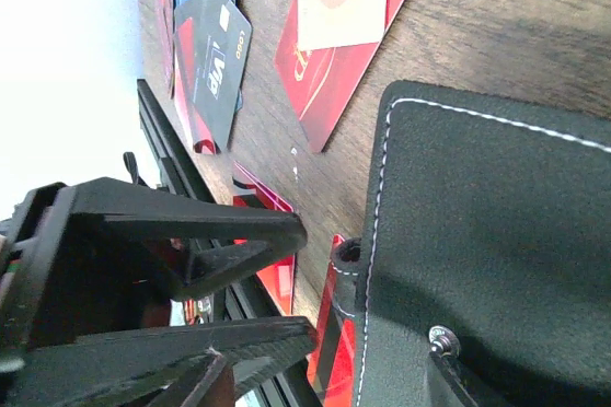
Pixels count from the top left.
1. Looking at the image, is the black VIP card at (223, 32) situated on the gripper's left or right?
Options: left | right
left
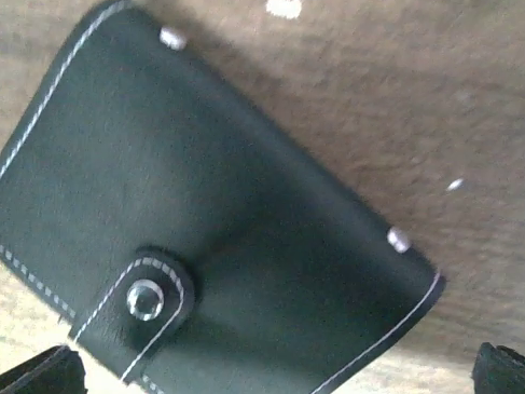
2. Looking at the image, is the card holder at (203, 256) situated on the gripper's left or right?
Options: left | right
left
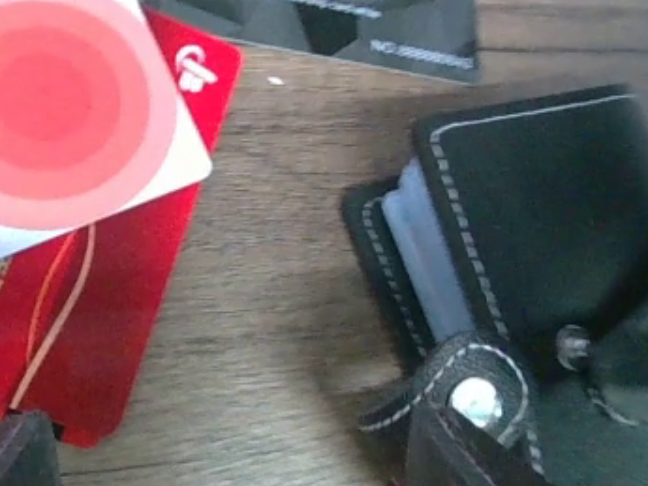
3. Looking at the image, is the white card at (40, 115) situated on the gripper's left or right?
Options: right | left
left
